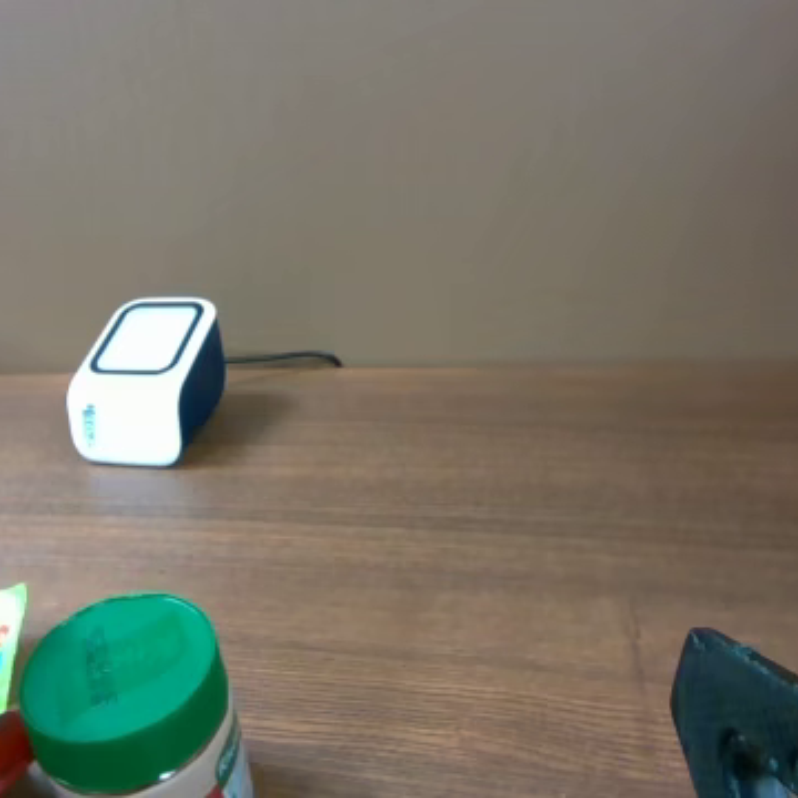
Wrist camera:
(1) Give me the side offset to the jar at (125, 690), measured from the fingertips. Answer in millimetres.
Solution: 64 millimetres left.
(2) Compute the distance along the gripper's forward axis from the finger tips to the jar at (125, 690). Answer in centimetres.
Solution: 9.2 centimetres forward.
